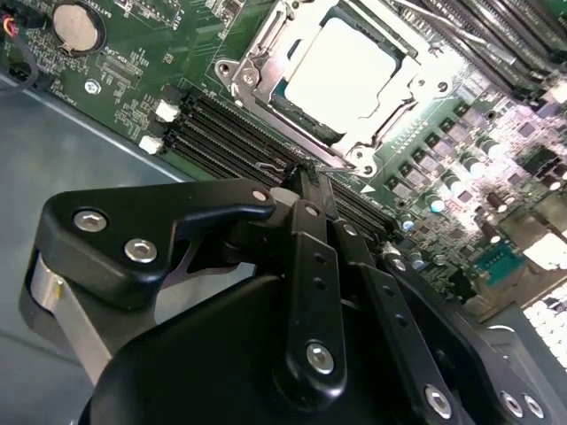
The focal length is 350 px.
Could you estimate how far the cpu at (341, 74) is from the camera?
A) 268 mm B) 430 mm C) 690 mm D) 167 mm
D
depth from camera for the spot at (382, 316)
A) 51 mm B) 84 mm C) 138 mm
B
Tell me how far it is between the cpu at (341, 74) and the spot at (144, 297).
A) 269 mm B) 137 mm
B
